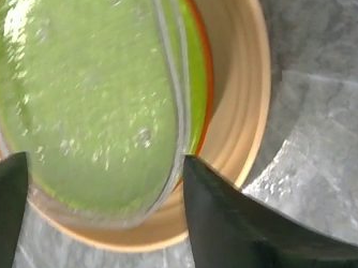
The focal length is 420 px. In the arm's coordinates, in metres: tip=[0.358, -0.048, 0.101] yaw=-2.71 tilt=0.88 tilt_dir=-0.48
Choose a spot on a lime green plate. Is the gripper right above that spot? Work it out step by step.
Lime green plate: at (78, 73)
Going straight down, the gripper lands at: (173, 136)
Gap right in the image: about -0.059 m
Gap up in the image: about 0.023 m
Image right, in the arm's axes = (cos(yaw), sin(yaw)) = (cos(-2.71), sin(-2.71)) = (-0.908, -0.418)
Image up, in the arm's axes = (-sin(yaw), cos(yaw)) = (0.418, -0.908)
Move = gap right * image right + gap up * image up = -0.059 * (-0.908, -0.418) + 0.023 * (0.418, -0.908) = (0.063, 0.004) m
Goal = tip + move = (0.358, -0.048) + (0.063, 0.004) = (0.421, -0.044) m
Length of the move = sqrt(0.063^2 + 0.004^2) = 0.063 m
Lined up (within 0.02 m)? 0.063 >= 0.02, so no
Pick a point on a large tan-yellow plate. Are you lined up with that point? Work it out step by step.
Large tan-yellow plate: at (239, 73)
Going straight down, the gripper lands at: (173, 136)
Gap right in the image: about 0.018 m
Gap up in the image: about 0.026 m
Image right, in the arm's axes = (cos(yaw), sin(yaw)) = (cos(-2.71), sin(-2.71)) = (-0.908, -0.418)
Image up, in the arm's axes = (-sin(yaw), cos(yaw)) = (0.418, -0.908)
Move = gap right * image right + gap up * image up = 0.018 * (-0.908, -0.418) + 0.026 * (0.418, -0.908) = (-0.005, -0.031) m
Goal = tip + move = (0.358, -0.048) + (-0.005, -0.031) = (0.353, -0.079) m
Length of the move = sqrt((-0.005)^2 + (-0.031)^2) = 0.031 m
Lined up (within 0.02 m)? 0.031 >= 0.02, so no
